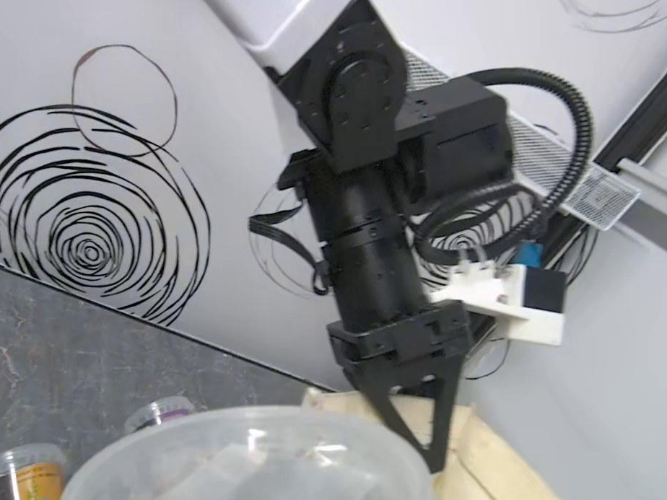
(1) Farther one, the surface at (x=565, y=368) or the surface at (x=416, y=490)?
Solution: The surface at (x=565, y=368).
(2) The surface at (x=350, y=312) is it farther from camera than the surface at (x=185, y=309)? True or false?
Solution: False.
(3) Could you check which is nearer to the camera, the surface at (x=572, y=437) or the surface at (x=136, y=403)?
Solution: The surface at (x=136, y=403).
